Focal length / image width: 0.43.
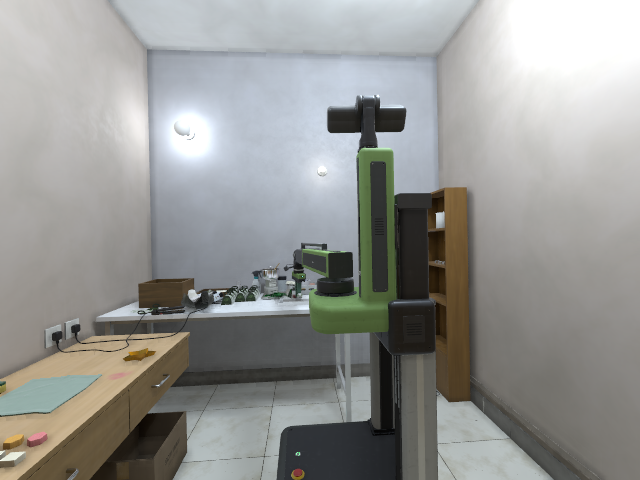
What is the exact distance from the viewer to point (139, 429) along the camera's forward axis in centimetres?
150.3

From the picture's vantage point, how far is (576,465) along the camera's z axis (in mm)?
1215

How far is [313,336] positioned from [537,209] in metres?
1.703

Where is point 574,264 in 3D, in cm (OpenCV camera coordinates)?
(107.5, 10.4, 121.4)

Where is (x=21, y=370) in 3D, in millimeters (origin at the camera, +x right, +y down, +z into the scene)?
(-1189, 520, 1145)

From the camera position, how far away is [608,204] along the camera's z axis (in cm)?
107.6

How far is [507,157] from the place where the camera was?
159.0 cm

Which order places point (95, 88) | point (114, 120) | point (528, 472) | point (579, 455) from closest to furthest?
1. point (579, 455)
2. point (528, 472)
3. point (95, 88)
4. point (114, 120)

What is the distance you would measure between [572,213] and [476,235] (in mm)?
670

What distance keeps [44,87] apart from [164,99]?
995 mm

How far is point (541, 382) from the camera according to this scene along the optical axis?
1.394 m

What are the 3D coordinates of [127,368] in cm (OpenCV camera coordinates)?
(-76.6, 51.2, 114.4)

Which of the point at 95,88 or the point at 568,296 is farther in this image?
the point at 95,88

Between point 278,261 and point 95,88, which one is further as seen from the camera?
point 278,261

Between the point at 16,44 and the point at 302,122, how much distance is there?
5.164 ft

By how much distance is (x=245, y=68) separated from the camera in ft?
7.409

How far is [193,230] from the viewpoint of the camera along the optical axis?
2233mm

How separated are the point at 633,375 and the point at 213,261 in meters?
2.313

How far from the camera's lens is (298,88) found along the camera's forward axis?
228.8cm

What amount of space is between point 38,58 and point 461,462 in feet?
8.953

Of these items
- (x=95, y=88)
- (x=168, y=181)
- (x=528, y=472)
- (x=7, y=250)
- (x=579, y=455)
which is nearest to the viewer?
(x=7, y=250)

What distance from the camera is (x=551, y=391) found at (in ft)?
4.392

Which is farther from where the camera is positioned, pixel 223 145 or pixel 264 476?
pixel 223 145
